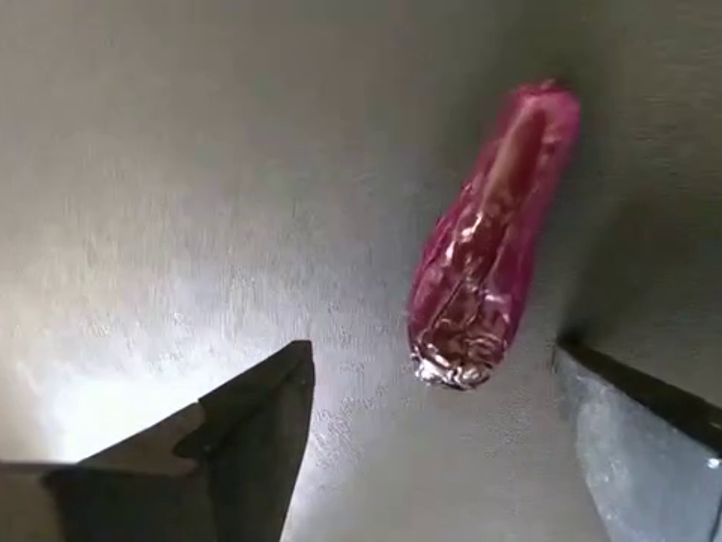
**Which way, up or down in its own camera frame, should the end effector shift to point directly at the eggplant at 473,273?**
Up.

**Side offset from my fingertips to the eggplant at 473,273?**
0.4 centimetres to the right.

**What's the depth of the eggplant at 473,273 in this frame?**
8.3 centimetres.

